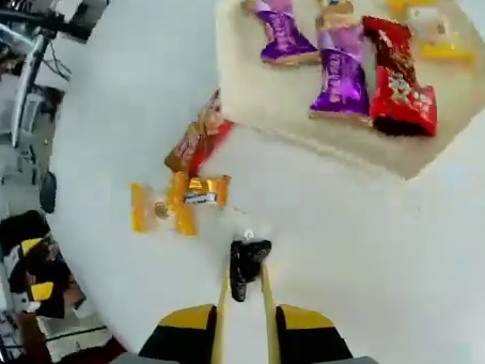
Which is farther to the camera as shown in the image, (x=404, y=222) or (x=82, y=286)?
(x=82, y=286)

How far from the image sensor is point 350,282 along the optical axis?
0.129 m

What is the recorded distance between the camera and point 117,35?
26.6 centimetres

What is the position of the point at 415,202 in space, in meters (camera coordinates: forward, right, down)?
(0.113, 0.110, 0.010)

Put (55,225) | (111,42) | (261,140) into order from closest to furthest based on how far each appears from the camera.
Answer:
(261,140) → (111,42) → (55,225)

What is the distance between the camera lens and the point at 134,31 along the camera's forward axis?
243mm

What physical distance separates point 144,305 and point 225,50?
10.67 inches

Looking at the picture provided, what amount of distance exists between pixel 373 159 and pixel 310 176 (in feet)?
0.157

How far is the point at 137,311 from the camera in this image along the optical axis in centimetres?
22.6

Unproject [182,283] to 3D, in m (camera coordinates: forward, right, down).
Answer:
(0.190, -0.057, 0.094)

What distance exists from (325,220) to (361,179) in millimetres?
37

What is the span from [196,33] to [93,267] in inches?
13.62

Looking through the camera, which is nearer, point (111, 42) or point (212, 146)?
point (212, 146)

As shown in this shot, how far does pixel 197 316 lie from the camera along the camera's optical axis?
0.288 feet

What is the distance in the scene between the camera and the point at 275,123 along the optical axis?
13.3 centimetres

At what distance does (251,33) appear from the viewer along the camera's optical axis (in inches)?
5.77

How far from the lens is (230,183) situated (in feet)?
0.556
